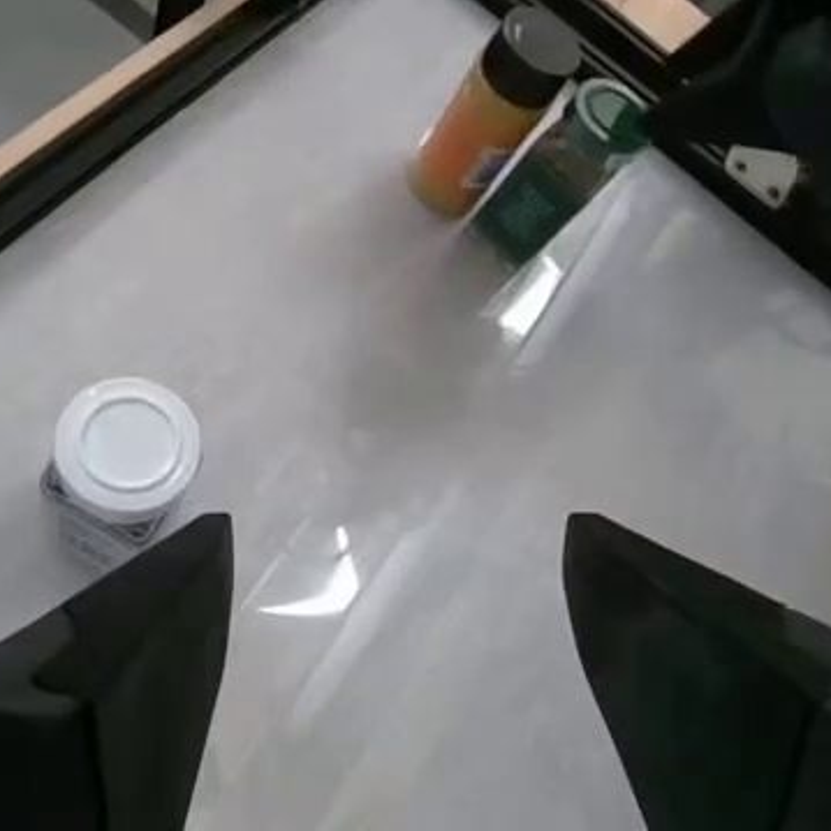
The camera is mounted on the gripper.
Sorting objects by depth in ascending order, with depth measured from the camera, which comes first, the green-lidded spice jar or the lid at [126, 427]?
the lid
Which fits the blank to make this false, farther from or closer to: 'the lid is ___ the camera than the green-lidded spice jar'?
farther from
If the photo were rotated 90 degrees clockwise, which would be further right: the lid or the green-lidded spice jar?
the green-lidded spice jar
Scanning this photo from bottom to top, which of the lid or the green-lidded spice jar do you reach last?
the green-lidded spice jar
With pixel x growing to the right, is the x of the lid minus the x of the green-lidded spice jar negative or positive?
negative
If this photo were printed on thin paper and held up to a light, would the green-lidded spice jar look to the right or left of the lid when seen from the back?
left
